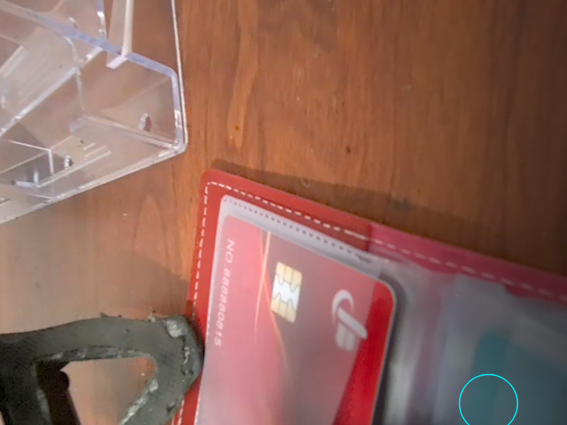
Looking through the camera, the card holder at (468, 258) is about 8.4 cm away.
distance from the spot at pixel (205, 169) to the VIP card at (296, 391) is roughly 6.6 cm
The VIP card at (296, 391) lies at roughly 10.3 cm from the camera.
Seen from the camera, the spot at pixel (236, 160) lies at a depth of 13.0 cm.
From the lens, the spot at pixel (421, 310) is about 8.5 cm away.
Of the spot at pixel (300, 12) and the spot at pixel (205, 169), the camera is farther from the spot at pixel (205, 169).
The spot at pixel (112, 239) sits 18.1 cm from the camera.
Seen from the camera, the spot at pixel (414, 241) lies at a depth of 8.9 cm.
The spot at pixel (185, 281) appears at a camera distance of 14.8 cm.
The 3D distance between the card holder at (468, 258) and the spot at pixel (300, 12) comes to 6.5 cm.
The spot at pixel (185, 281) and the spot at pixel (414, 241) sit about 8.2 cm from each other.
